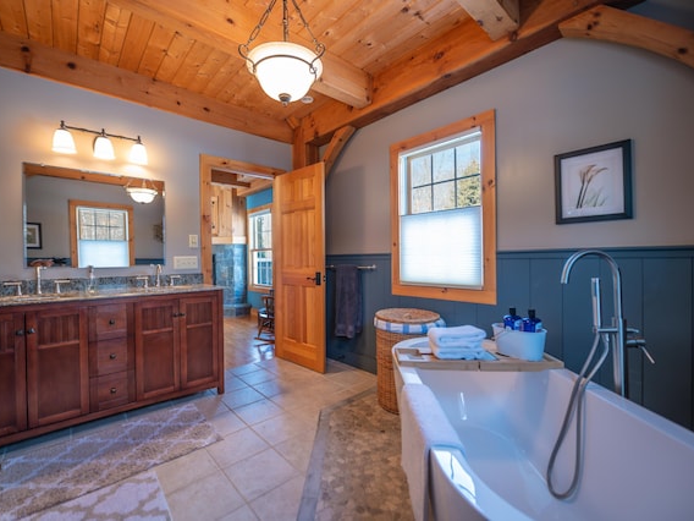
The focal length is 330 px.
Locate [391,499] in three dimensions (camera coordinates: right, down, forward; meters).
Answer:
(0.21, 1.14, 1.57)

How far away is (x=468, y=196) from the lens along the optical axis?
2.64 meters

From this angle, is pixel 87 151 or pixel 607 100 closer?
pixel 607 100

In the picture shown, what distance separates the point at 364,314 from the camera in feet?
11.1

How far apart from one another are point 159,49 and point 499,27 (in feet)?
8.15

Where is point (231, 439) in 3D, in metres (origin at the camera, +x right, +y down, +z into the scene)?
(-0.74, 1.14, 2.05)

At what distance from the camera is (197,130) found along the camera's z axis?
318 centimetres

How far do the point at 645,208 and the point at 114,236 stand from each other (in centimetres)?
372

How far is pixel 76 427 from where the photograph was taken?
214 centimetres

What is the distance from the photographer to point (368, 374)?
3.23m

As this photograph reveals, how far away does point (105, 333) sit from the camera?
2.18 m

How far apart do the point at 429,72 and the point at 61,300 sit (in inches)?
121

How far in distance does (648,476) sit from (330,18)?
2825 mm

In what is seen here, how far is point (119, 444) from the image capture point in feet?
6.43

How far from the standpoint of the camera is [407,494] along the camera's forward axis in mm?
1610

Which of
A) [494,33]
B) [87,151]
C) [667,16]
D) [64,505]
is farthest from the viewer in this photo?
[87,151]

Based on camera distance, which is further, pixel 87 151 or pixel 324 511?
pixel 87 151

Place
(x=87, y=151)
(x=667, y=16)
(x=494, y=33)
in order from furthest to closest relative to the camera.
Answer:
(x=87, y=151) > (x=494, y=33) > (x=667, y=16)

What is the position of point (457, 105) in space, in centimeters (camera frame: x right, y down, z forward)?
(88, -123, 265)

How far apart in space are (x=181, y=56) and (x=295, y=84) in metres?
1.58

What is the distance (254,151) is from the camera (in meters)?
3.62

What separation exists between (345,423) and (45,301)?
6.82ft
